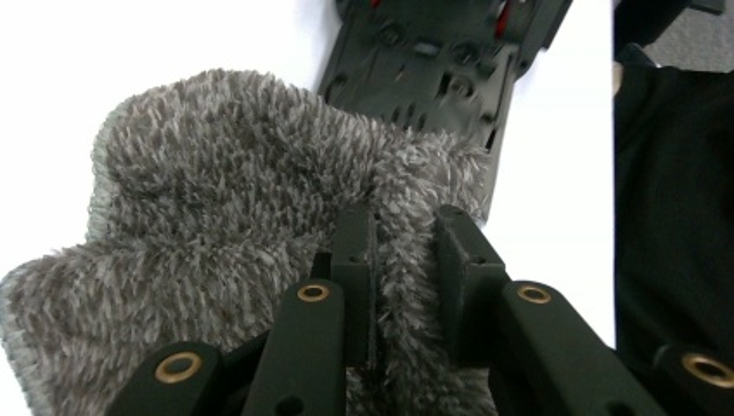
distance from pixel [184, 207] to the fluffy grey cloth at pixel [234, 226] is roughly 1.7 cm
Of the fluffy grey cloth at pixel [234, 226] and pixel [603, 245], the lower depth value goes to the fluffy grey cloth at pixel [234, 226].
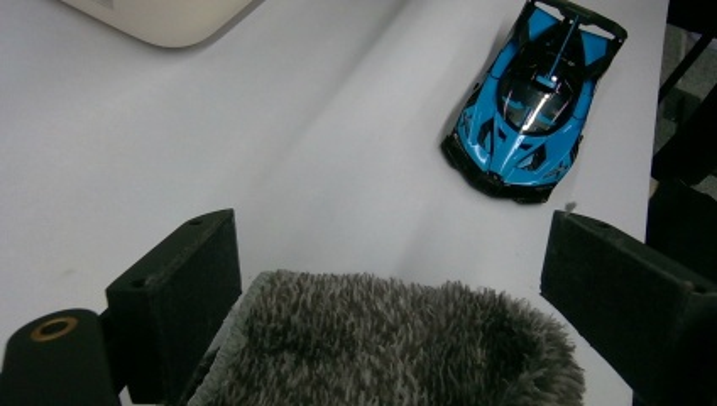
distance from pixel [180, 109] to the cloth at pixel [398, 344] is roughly 18.4 cm
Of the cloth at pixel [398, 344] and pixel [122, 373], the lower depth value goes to pixel [122, 373].
